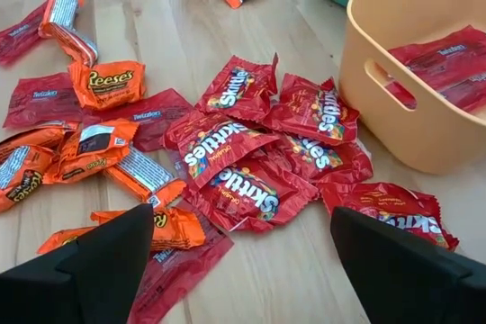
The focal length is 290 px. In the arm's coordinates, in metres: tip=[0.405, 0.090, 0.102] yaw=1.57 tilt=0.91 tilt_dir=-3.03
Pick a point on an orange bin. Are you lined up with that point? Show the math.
Orange bin: at (437, 138)
Going straight down, the gripper lands at: (253, 271)
Gap right in the picture ~ 0.123 m
Gap up in the picture ~ 0.070 m
Picture right, in the arm's axes = (cos(yaw), sin(yaw)) = (cos(1.57), sin(1.57)) = (0.001, 1.000)
Picture up, in the arm's axes = (-sin(yaw), cos(yaw)) = (-1.000, 0.001)
Move = gap right * picture right + gap up * picture up = 0.123 * (0.001, 1.000) + 0.070 * (-1.000, 0.001) = (-0.070, 0.123) m
Target = tip + move = (0.405, 0.090) + (-0.070, 0.123) = (0.335, 0.213) m
Length of the move = sqrt((-0.070)**2 + 0.123**2) = 0.142 m
Lined up (within 0.02 m)? 0.142 >= 0.02, so no
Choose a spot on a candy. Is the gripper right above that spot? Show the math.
Candy: at (311, 113)
Going straight down, the gripper lands at: (253, 271)
Gap right in the picture ~ 0.055 m
Gap up in the picture ~ 0.118 m
Picture right, in the arm's axes = (cos(yaw), sin(yaw)) = (cos(1.57), sin(1.57)) = (0.001, 1.000)
Picture up, in the arm's axes = (-sin(yaw), cos(yaw)) = (-1.000, 0.001)
Move = gap right * picture right + gap up * picture up = 0.055 * (0.001, 1.000) + 0.118 * (-1.000, 0.001) = (-0.118, 0.055) m
Target = tip + move = (0.405, 0.090) + (-0.118, 0.055) = (0.287, 0.145) m
Length of the move = sqrt((-0.118)**2 + 0.055**2) = 0.130 m
Lined up (within 0.02 m)? 0.130 >= 0.02, so no
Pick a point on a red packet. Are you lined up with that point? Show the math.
Red packet: at (408, 208)
Going straight down, the gripper lands at: (253, 271)
Gap right in the picture ~ 0.108 m
Gap up in the picture ~ 0.037 m
Picture right, in the arm's axes = (cos(yaw), sin(yaw)) = (cos(1.57), sin(1.57)) = (0.001, 1.000)
Picture up, in the arm's axes = (-sin(yaw), cos(yaw)) = (-1.000, 0.001)
Move = gap right * picture right + gap up * picture up = 0.108 * (0.001, 1.000) + 0.037 * (-1.000, 0.001) = (-0.037, 0.108) m
Target = tip + move = (0.405, 0.090) + (-0.037, 0.108) = (0.368, 0.198) m
Length of the move = sqrt((-0.037)**2 + 0.108**2) = 0.114 m
Lined up (within 0.02 m)? 0.114 >= 0.02, so no
